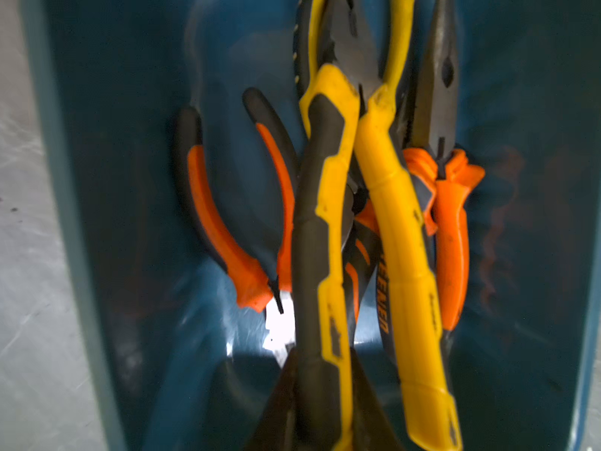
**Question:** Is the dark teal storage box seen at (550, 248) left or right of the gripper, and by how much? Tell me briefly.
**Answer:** Maybe 9.1 centimeters to the right.

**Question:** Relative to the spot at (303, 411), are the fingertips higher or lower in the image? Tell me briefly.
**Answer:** The fingertips are higher in the image.

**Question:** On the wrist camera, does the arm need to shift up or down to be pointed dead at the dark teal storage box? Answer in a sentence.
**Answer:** Camera frame says up.

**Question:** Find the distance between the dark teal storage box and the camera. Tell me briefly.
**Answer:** Depth: 9.9 centimeters.

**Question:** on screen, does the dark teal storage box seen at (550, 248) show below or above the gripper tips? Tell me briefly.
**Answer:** In the image, the dark teal storage box seen at (550, 248) is above the gripper tips.

